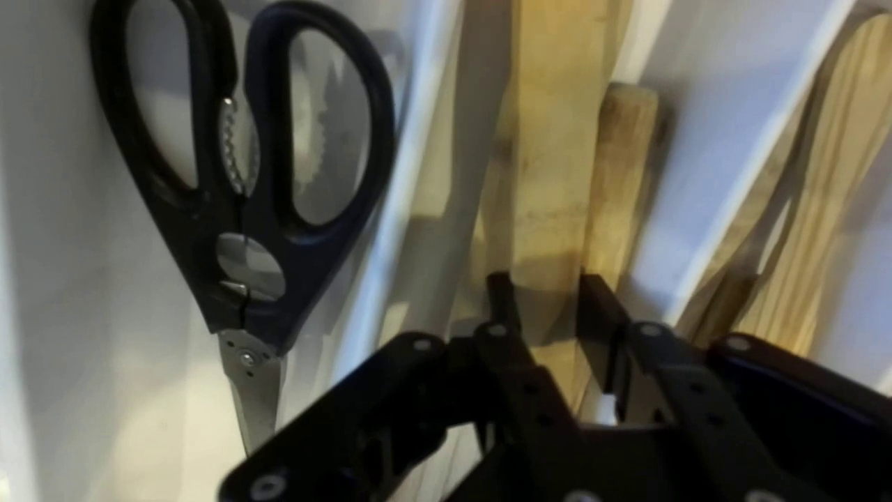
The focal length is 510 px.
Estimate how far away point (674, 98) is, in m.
0.160
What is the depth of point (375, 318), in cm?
15.3
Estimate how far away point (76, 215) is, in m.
0.147
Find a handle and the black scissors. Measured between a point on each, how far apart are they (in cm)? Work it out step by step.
Handle: pixel (308, 246), depth: about 14.7 cm
Black scissors: pixel (221, 208), depth: about 14.8 cm
Gap across the image: about 2.8 cm
Depth gap = 14.8 - 14.7 = 0.1 cm
Total distance = sqrt(gap across the image^2 + depth gap^2) = sqrt(2.8^2 + 0.1^2) = 2.8 cm
